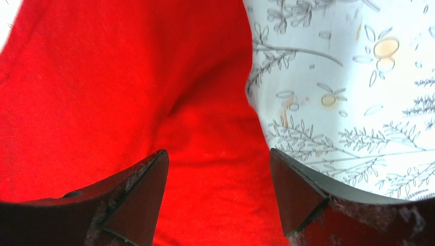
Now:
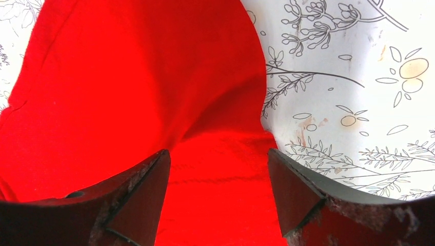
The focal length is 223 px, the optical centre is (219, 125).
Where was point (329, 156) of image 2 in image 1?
[310, 137]
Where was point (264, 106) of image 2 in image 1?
[249, 83]
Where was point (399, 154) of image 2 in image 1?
[376, 136]
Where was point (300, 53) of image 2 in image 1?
[284, 30]
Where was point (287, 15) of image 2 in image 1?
out of view
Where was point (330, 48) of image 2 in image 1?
[311, 27]
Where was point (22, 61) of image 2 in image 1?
[9, 31]
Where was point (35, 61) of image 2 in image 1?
[23, 30]
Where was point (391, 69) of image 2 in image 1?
[366, 48]
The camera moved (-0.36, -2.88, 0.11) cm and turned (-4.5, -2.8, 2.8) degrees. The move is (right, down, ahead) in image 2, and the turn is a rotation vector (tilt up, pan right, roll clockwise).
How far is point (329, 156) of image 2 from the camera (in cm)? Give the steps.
Same point in image 1: (310, 137)
Lens distortion: small
Corrected for the turn = (310, 137) rotated by (4.5, 2.8, -2.8) degrees = (323, 115)
Parallax in y = 115 - 156 = -41 px
Pixels from centre = 115 - 125 = -10 px
Depth = (focal length × move down - pixels from centre × move ahead) / parallax = (223 × (-2.88) - (-10) × 0.11) / (-41) = (-642.24 - (-1.1)) / (-41) = -641.14 / (-41) = 15.6 cm
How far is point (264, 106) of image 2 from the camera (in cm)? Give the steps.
Same point in image 1: (249, 83)
Lens distortion: small
Corrected for the turn = (249, 83) rotated by (4.5, 2.8, -2.8) degrees = (258, 62)
Parallax in y = 62 - 106 = -44 px
Pixels from centre = 62 - 125 = -63 px
Depth = (focal length × move down - pixels from centre × move ahead) / parallax = (223 × (-2.88) - (-63) × 0.11) / (-44) = (-642.24 - (-6.93)) / (-44) = -635.31 / (-44) = 14.4 cm
